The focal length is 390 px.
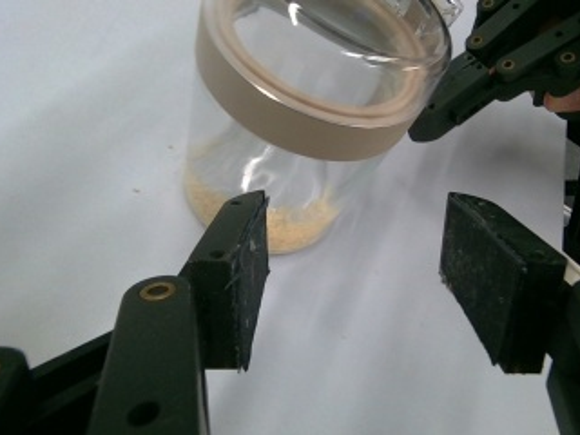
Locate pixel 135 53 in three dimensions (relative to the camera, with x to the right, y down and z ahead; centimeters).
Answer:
(-8.6, -9.2, 22.6)

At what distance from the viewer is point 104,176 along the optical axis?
0.184 metres

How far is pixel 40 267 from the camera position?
0.158m

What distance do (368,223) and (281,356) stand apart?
3.39 inches

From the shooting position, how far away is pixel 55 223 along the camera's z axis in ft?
0.552

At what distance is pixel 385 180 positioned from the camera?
0.233 m

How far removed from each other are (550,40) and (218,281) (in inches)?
6.85

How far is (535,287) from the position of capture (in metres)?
0.067

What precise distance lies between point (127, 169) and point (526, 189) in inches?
10.03

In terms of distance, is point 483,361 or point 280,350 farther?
point 483,361

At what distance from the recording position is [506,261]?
2.82 inches

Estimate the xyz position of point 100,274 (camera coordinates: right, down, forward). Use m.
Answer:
(-0.076, 0.023, 0.163)

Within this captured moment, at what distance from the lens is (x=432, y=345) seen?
188mm

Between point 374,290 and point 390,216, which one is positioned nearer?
point 374,290

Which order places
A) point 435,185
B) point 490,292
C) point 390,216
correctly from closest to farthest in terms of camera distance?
point 490,292 < point 390,216 < point 435,185

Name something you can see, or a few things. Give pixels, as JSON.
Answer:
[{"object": "jar", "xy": [314, 109]}]

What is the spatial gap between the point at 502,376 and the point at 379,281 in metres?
0.078

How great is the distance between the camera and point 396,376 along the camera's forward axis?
6.91 inches
